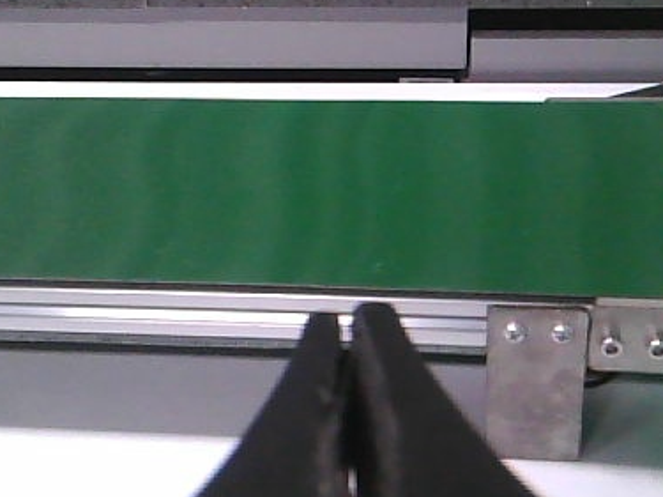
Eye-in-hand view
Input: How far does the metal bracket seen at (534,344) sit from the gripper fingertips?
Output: Something like 19.7 cm.
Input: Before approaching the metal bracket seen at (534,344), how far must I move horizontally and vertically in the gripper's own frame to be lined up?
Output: The gripper should go 6.2 cm right and 10.1 cm down.
